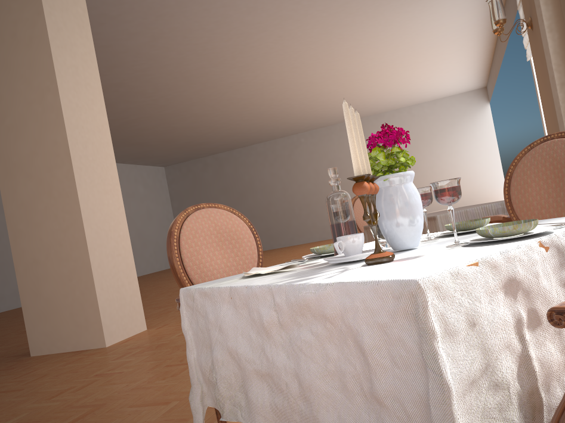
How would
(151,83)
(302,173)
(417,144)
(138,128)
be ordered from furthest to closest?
(302,173) → (417,144) → (138,128) → (151,83)

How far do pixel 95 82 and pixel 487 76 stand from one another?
1328 centimetres

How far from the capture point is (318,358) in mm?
937

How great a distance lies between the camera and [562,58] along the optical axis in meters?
3.73

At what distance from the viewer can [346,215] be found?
1268 mm

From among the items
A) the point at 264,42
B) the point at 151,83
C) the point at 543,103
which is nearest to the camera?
the point at 543,103

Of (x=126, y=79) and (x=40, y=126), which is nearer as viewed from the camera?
(x=40, y=126)

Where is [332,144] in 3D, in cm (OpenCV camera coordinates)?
(179, -240, 1897)

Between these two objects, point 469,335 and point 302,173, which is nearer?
point 469,335

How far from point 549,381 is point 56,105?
4.86 m

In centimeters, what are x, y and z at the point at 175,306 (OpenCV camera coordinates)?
(-142, 127, 700)

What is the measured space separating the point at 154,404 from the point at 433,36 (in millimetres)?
9981

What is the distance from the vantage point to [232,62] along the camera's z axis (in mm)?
10014

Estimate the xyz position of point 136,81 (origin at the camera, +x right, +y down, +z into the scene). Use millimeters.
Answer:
(-2758, -2469, 10051)

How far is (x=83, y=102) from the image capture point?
5.15 meters

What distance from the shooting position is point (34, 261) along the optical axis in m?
5.01

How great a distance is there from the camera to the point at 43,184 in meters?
4.94

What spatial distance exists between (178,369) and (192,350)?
2219mm

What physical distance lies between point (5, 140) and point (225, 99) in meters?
7.93

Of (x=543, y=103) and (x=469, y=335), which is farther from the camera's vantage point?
(x=543, y=103)

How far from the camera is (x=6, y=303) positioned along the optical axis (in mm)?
12957

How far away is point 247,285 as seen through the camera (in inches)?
43.9

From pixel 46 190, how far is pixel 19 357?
5.57 ft
